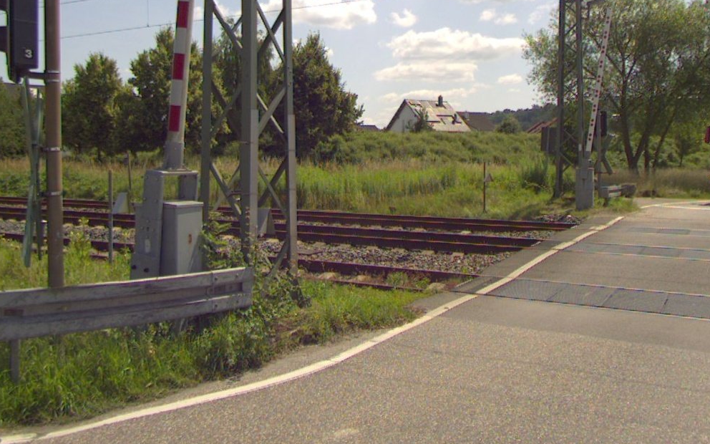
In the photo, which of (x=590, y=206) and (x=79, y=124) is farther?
(x=79, y=124)

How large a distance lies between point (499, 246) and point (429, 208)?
321 inches

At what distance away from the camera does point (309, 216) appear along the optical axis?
19.8 meters

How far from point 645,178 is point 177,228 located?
34235 millimetres

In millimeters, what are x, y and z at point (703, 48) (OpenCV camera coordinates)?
(19377, -9375, 40159)

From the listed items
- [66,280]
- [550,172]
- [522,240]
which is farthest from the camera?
[550,172]

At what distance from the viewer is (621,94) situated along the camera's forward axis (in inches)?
1718

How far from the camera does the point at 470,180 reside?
22.8 m

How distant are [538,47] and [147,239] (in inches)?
1592

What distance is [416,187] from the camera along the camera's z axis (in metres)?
21.6

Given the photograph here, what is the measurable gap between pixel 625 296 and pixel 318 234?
742 centimetres

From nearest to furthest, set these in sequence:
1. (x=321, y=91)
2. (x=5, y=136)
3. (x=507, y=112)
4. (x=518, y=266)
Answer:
(x=518, y=266), (x=321, y=91), (x=5, y=136), (x=507, y=112)

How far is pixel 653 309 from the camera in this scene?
781 cm

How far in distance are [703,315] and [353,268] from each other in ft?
16.8

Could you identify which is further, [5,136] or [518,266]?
[5,136]

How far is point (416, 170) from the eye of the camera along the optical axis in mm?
24143

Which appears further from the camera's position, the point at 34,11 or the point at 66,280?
the point at 66,280

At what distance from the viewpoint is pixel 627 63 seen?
43874mm

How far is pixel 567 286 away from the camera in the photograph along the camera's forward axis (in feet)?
30.0

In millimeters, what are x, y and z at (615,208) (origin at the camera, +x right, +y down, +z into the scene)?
(7230, -406, 20240)

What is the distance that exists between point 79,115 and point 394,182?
29186mm

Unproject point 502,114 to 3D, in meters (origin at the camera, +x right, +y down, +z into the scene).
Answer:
(14.21, -9.99, 68.63)

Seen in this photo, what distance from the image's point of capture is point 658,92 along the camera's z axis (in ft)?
135
